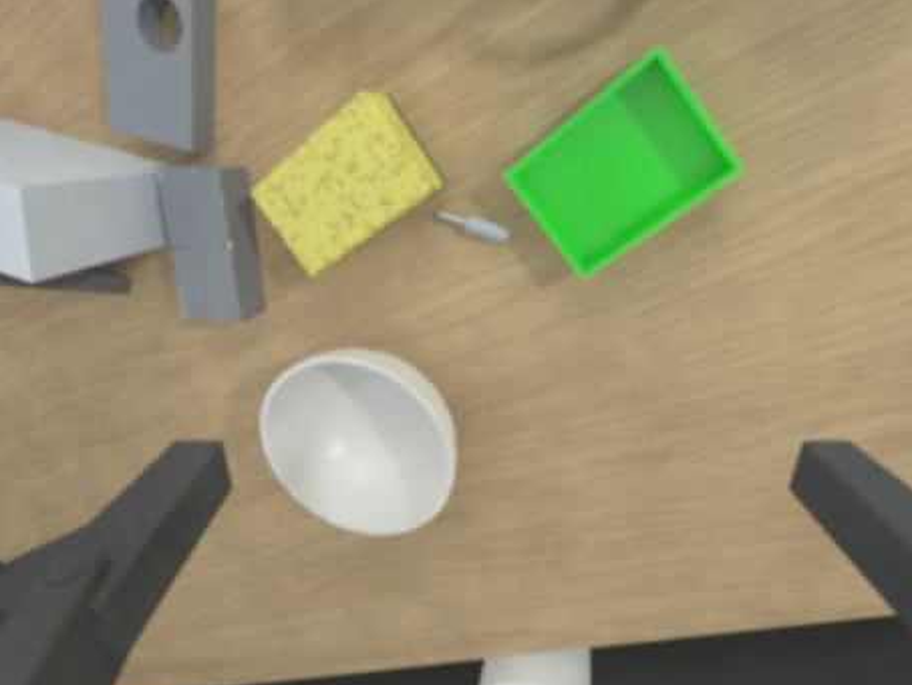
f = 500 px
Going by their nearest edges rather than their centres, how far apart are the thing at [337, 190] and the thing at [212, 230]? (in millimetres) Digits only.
22

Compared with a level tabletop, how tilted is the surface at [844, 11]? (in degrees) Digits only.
0

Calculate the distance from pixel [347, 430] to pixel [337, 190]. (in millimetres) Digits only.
171

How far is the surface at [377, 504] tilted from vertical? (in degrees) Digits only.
20

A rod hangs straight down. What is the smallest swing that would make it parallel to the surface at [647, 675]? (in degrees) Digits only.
0

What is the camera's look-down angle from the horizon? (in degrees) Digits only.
62

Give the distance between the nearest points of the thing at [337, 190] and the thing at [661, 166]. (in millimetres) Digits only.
36

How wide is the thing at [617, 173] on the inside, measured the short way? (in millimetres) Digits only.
61

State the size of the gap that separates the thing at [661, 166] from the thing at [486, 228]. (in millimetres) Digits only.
20

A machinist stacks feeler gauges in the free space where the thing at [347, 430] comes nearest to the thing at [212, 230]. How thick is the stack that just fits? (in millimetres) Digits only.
47

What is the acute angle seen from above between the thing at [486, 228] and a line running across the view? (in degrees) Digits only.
15

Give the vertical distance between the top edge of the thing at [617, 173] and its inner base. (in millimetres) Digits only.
19

